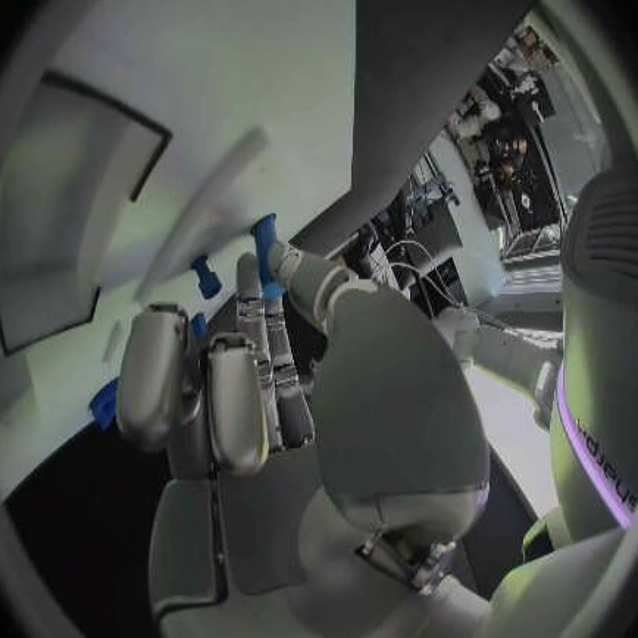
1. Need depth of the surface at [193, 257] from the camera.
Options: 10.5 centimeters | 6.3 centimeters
10.5 centimeters
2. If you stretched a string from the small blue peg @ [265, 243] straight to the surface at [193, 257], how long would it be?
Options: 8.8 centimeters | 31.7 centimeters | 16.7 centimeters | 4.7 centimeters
4.7 centimeters
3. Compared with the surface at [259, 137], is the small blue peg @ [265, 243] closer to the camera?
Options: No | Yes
No
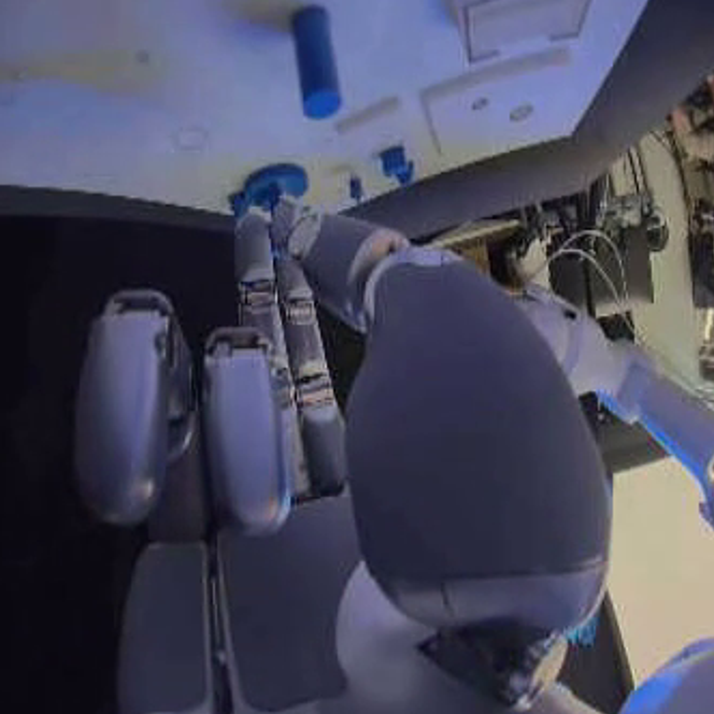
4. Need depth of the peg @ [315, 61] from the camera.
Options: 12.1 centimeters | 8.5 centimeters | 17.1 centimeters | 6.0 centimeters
8.5 centimeters
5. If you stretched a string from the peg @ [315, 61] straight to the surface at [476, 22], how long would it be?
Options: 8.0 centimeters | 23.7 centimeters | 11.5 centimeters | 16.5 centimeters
8.0 centimeters
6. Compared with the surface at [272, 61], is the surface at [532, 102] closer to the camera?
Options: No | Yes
No
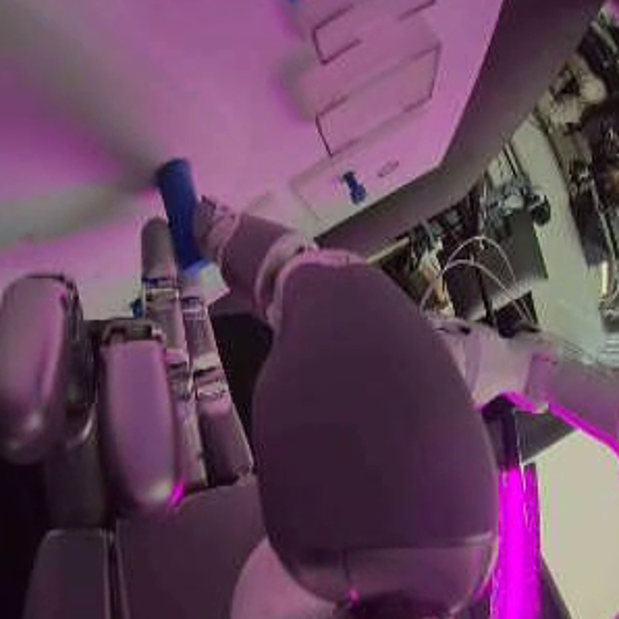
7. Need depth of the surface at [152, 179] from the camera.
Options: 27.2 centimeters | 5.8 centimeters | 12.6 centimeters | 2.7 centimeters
12.6 centimeters
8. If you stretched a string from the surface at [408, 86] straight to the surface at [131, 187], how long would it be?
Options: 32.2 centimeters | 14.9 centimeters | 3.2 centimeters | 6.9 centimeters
14.9 centimeters
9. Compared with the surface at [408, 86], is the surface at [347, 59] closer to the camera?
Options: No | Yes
Yes
